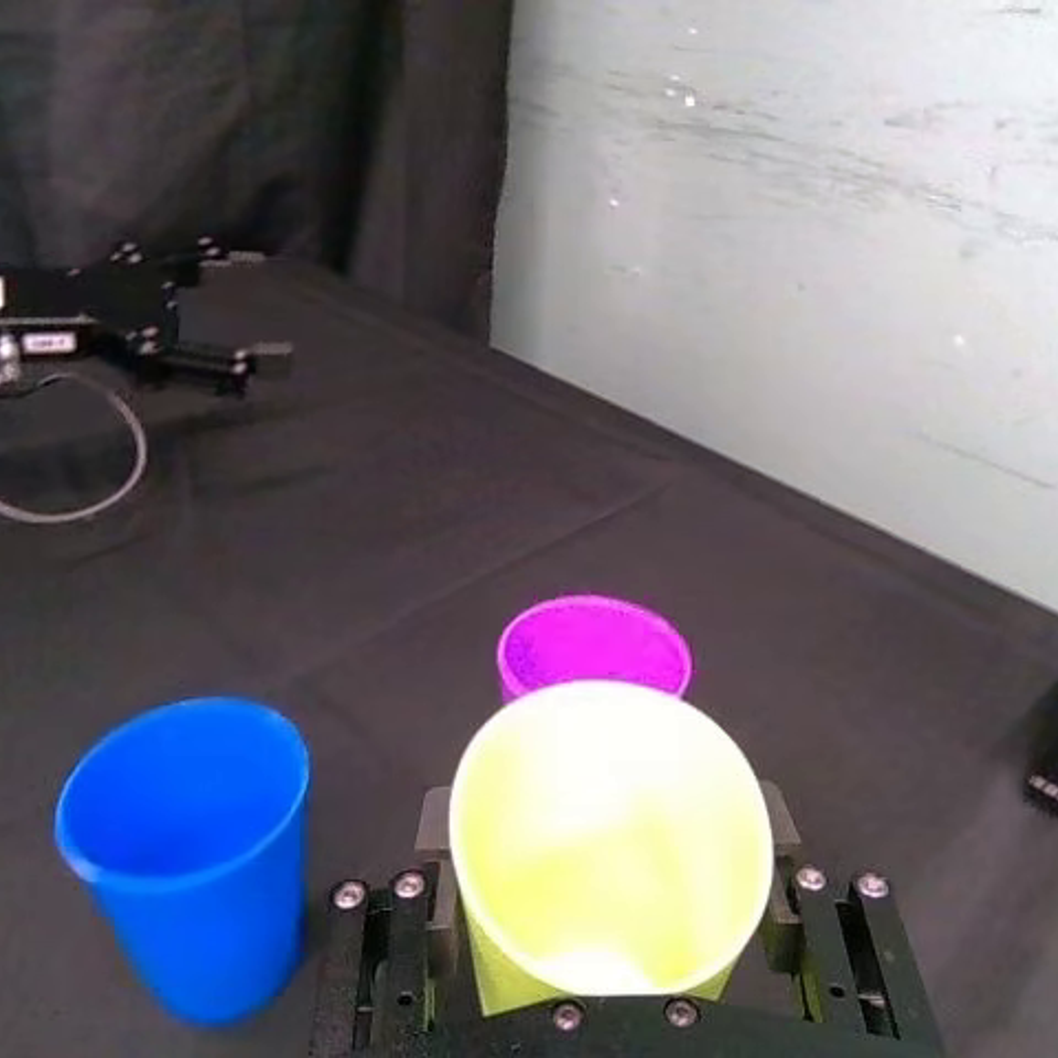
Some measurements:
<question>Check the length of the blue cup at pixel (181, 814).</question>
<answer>9.1 cm.</answer>
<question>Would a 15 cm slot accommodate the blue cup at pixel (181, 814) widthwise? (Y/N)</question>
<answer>Y.</answer>
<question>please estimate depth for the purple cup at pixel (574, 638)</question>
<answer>32.1 cm.</answer>
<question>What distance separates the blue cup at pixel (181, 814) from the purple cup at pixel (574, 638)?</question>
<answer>14.3 cm.</answer>
